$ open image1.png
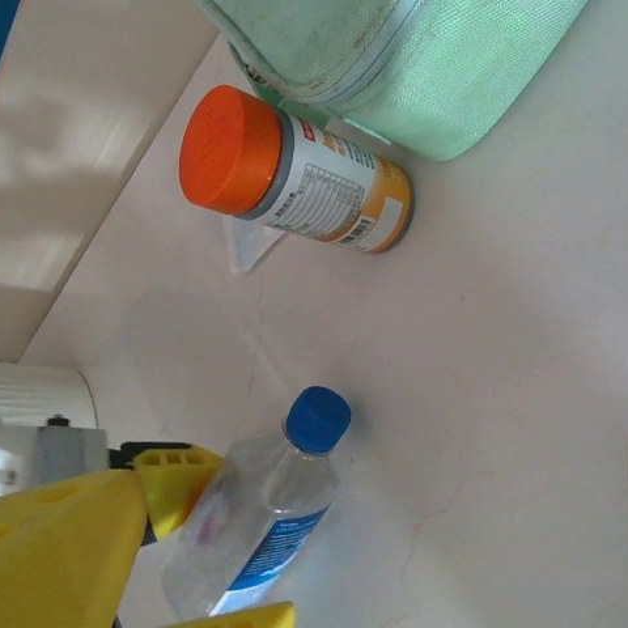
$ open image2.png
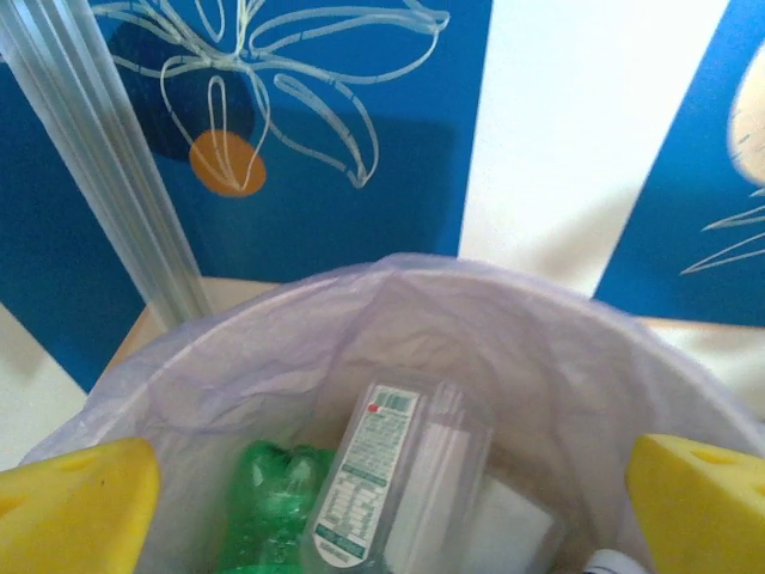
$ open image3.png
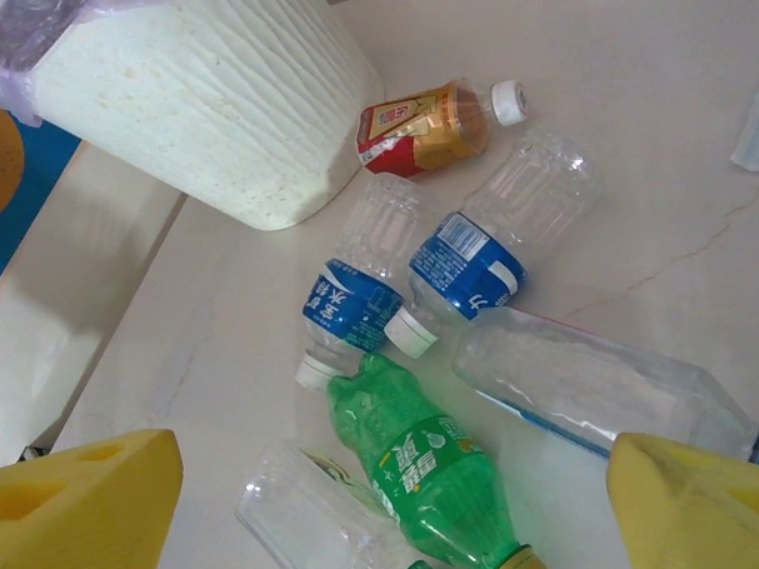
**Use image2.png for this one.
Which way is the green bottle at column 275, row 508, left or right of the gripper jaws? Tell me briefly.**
Looks like left.

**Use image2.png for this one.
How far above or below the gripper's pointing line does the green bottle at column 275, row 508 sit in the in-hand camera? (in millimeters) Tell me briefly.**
That's 125 millimetres down, gripper frame.

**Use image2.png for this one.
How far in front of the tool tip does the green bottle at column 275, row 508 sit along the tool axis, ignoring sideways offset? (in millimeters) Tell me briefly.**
89 millimetres more.

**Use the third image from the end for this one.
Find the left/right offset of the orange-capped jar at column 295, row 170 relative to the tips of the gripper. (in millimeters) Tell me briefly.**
43 millimetres left.

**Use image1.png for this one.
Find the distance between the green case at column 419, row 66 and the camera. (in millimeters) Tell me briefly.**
Maybe 200 millimetres.

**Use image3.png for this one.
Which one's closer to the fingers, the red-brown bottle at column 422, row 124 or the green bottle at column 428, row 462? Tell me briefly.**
The green bottle sits closer.

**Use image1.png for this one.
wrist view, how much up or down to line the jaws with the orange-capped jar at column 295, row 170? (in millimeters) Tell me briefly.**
Moving 29 millimetres up aligns it.

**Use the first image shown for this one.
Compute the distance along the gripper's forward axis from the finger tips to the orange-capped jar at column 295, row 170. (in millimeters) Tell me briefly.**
The orange-capped jar at column 295, row 170 is 152 millimetres ahead.

